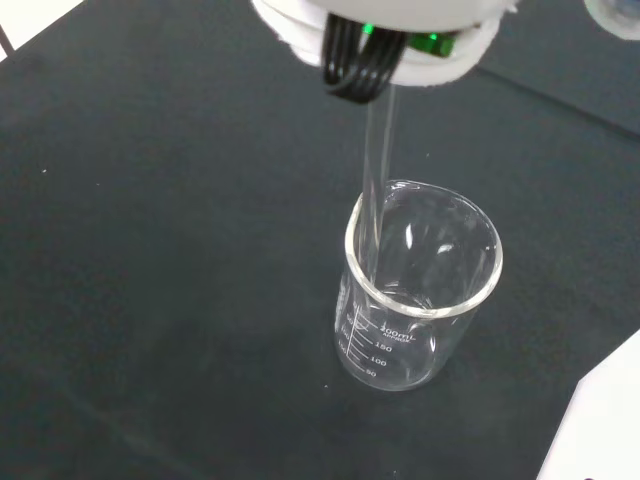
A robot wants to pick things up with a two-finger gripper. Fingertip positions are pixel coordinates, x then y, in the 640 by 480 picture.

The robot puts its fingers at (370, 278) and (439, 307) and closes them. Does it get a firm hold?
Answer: No

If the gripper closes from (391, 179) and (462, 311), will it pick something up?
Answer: No

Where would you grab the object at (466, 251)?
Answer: [[321, 243], [504, 313]]

